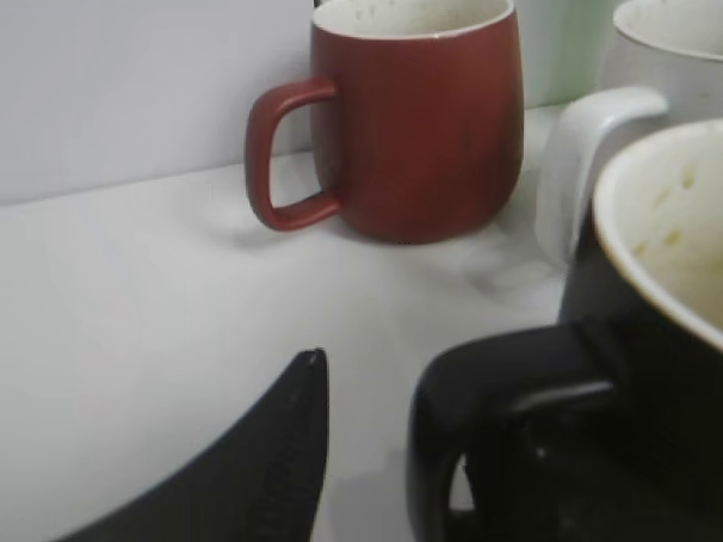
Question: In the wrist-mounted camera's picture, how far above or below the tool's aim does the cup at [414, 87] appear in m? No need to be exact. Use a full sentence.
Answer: In the gripper's own frame, the cup at [414, 87]'s up/down displacement from the approach line is 0.05 m up.

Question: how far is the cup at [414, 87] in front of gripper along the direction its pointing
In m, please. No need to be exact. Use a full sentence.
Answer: The remaining forward travel before the fingers are even with the cup at [414, 87] is 0.11 m.

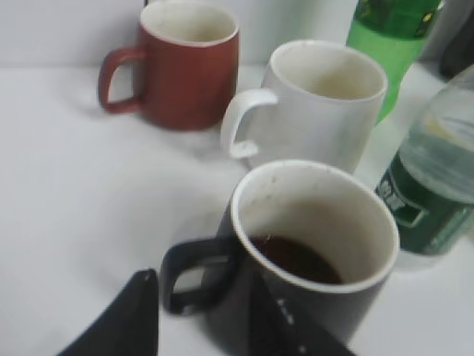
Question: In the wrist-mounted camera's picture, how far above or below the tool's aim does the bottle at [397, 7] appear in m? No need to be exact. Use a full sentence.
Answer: In the gripper's own frame, the bottle at [397, 7]'s up/down displacement from the approach line is 0.07 m up.

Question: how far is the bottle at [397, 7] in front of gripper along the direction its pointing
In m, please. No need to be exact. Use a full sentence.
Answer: The remaining forward travel before the fingers are even with the bottle at [397, 7] is 0.26 m.

